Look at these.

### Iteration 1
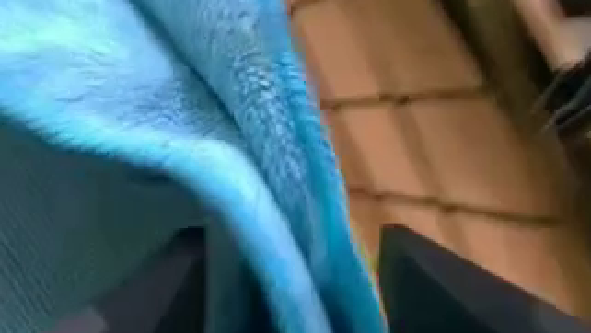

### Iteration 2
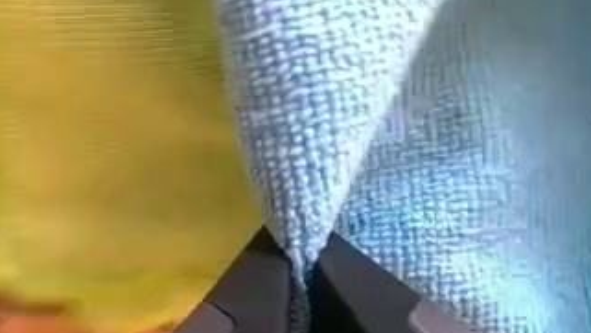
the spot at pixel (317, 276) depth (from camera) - 9 cm
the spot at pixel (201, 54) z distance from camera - 15 cm
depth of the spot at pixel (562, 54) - 16 cm

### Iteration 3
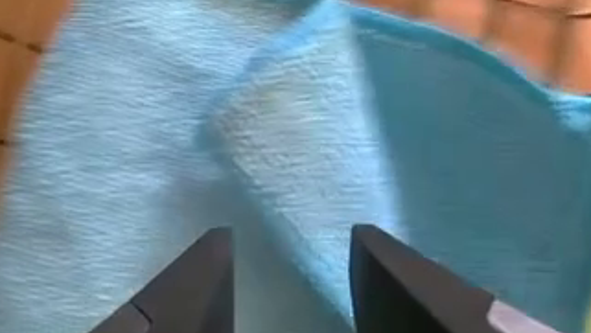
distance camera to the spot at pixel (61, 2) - 20 cm

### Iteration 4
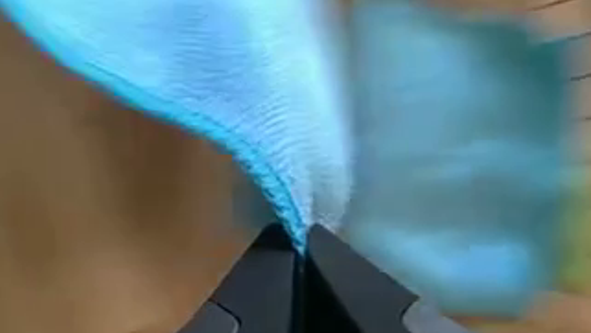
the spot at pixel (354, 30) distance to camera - 45 cm
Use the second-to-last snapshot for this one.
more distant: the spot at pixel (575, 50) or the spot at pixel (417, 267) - the spot at pixel (575, 50)
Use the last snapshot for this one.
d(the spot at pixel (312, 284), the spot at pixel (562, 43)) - 48 cm
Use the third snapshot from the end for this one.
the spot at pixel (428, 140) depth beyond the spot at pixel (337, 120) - 4 cm
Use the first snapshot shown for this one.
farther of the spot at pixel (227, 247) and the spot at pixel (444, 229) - the spot at pixel (444, 229)
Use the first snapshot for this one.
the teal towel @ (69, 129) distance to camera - 10 cm
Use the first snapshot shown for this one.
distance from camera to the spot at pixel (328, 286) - 10 cm
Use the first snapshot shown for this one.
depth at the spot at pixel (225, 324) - 11 cm
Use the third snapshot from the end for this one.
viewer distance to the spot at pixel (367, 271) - 9 cm
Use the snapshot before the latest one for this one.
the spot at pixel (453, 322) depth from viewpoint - 7 cm
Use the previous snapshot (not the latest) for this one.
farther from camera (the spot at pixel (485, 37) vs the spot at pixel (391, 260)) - the spot at pixel (485, 37)
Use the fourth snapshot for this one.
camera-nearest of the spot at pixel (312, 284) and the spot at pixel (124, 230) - the spot at pixel (312, 284)
